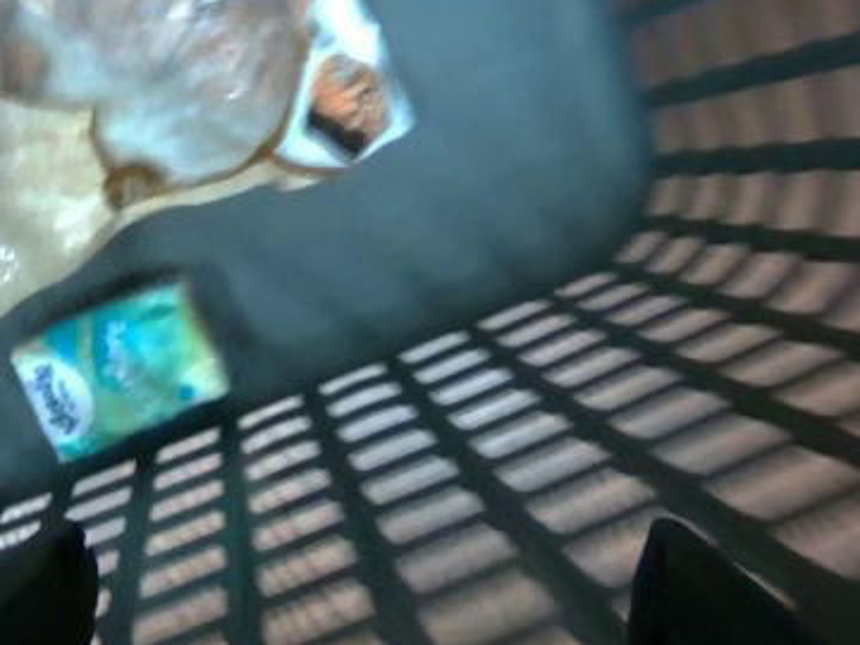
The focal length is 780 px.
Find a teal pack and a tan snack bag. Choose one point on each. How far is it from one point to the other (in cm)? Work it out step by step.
Teal pack: pixel (123, 369), depth ≈ 30.8 cm
Tan snack bag: pixel (15, 77), depth ≈ 27.6 cm
Gap across the image ≈ 11.1 cm
Depth gap = 30.8 - 27.6 = 3.2 cm
Distance = √(gap across the image² + depth gap²) = √(11.1² + 3.2²) = 11.6 cm
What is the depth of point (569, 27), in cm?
34.1
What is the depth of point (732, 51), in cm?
27.7
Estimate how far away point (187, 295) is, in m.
0.334
